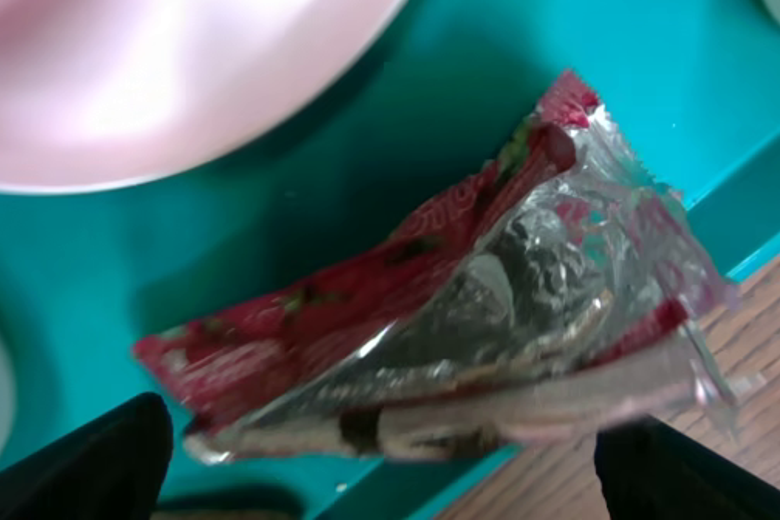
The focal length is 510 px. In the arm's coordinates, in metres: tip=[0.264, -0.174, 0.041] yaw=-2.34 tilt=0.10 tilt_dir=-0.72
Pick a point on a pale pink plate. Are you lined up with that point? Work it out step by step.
Pale pink plate: pixel (90, 73)
Where the gripper would land: (380, 420)
Error right in the image ≈ -0.065 m
Error up in the image ≈ 0.061 m
Image right, in the arm's axes = (cos(yaw), sin(yaw)) = (cos(-2.34), sin(-2.34)) = (-0.696, -0.718)
Image up, in the arm's axes = (-sin(yaw), cos(yaw)) = (0.718, -0.696)
Move = error right × image right + error up × image up = -0.065 × (-0.696, -0.718) + 0.061 × (0.718, -0.696) = (0.089, 0.004) m
Target = tip + move = (0.264, -0.174) + (0.089, 0.004) = (0.353, -0.170) m
Length of the move = √(0.089² + 0.004²) = 0.089 m
Lined up (within 0.02 m)? 0.089 ≥ 0.02, so no
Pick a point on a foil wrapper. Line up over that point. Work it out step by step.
Foil wrapper: pixel (543, 274)
Where the gripper would land: (380, 420)
Error right in the image ≈ 0.029 m
Error up in the image ≈ 0.029 m
Image right, in the arm's axes = (cos(yaw), sin(yaw)) = (cos(-2.34), sin(-2.34)) = (-0.696, -0.718)
Image up, in the arm's axes = (-sin(yaw), cos(yaw)) = (0.718, -0.696)
Move = error right × image right + error up × image up = 0.029 × (-0.696, -0.718) + 0.029 × (0.718, -0.696) = (0.001, -0.041) m
Target = tip + move = (0.264, -0.174) + (0.001, -0.041) = (0.265, -0.215) m
Length of the move = √(0.001² + (-0.041)²) = 0.041 m
Already lined up (within 0.02 m)? 0.041 ≥ 0.02, so no
